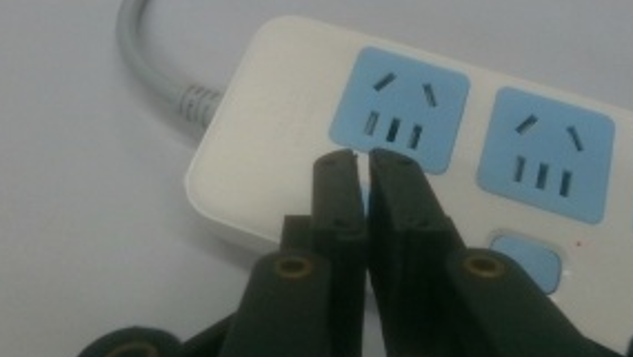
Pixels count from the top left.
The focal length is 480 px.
Kindly provide the distance between the surface at (x=267, y=151) and the white power strip at (x=563, y=167).
Approx. 81 millimeters
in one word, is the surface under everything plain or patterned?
plain
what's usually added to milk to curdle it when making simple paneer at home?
lemon juice or vinegar
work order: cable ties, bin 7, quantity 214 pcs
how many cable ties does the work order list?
it lists 214 pcs of cable ties.
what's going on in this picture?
a dark gripper is held over a white power strip with blue socket panels and a grey cord, lying on a pale surface.
Depth of the white power strip at (x=563, y=167) from the viewer?
Approx. 130 millimeters
Is the camera closer to the surface at (x=83, y=231) than to the surface at (x=267, y=151)? Yes or no?
No
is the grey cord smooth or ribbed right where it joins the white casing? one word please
ribbed
